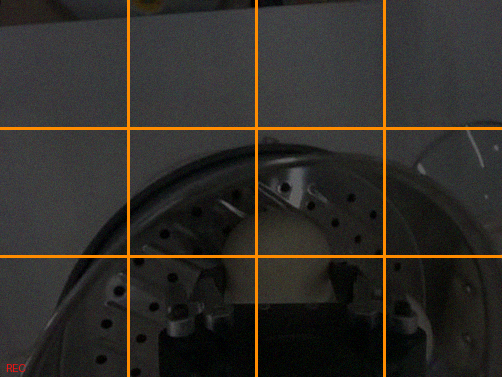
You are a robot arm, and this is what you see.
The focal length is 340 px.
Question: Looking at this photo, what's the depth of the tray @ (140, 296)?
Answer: 22.0 cm.

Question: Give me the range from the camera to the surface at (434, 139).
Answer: 43.9 cm.

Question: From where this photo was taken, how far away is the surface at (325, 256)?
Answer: 23.4 cm.

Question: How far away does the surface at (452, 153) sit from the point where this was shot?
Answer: 44.9 cm.

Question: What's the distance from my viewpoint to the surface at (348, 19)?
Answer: 38.4 cm.

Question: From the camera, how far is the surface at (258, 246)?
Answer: 22.9 cm.

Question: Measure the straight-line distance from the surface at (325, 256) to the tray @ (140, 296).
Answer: 12.7 cm.

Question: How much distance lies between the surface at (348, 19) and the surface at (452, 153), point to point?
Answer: 22.8 cm.

